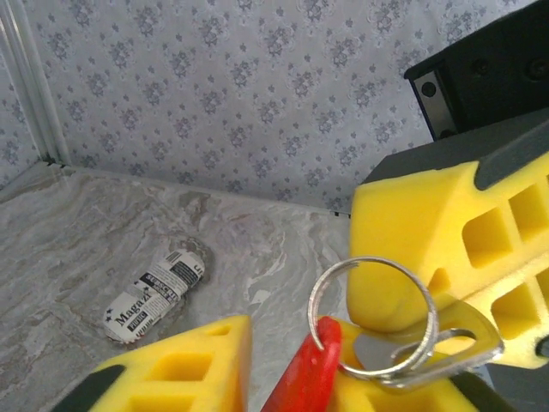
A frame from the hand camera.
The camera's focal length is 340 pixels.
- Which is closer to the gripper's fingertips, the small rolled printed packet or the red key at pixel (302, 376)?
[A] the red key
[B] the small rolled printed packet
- A
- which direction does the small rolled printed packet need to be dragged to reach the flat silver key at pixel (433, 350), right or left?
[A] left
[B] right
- B
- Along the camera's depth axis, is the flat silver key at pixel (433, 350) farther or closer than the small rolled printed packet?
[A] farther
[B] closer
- B
